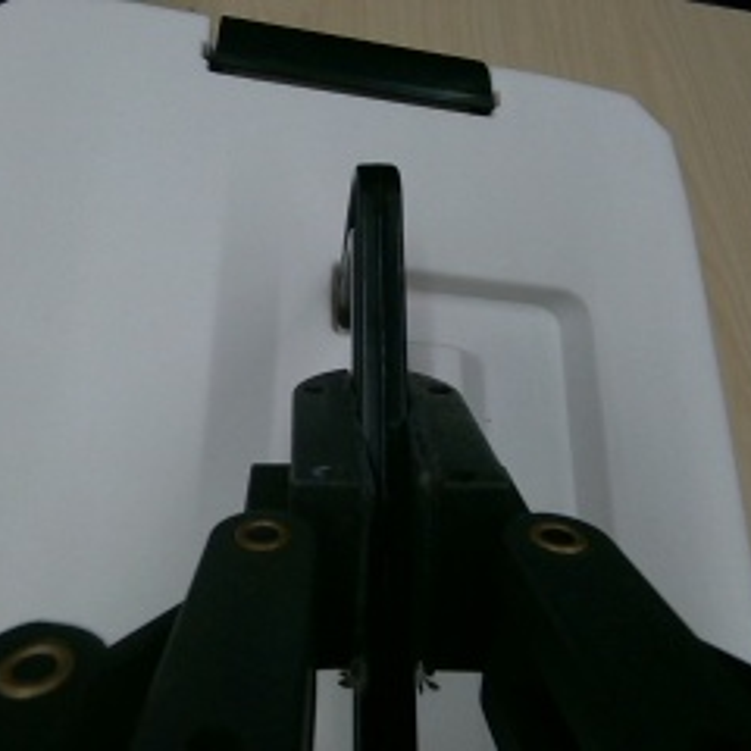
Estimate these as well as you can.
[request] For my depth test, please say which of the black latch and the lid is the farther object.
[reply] black latch
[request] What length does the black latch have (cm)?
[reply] 6.5
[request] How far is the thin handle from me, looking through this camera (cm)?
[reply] 9.9
